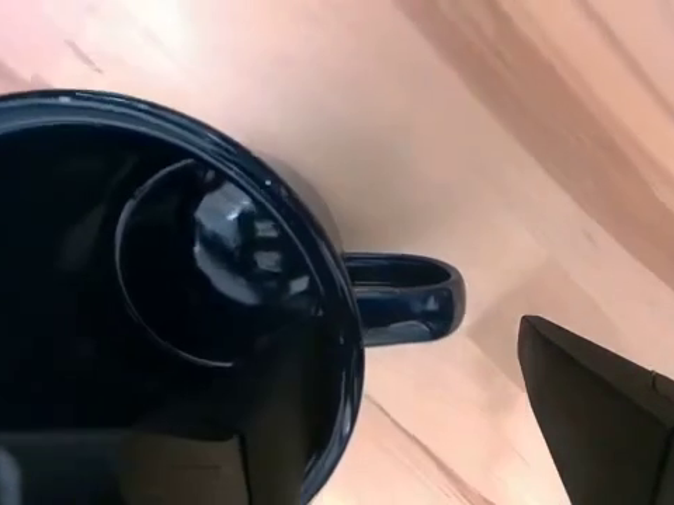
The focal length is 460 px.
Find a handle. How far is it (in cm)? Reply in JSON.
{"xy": [405, 298], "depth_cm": 11.3}
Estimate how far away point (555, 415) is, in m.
0.089
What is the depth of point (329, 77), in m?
0.164
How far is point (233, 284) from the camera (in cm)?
15.6
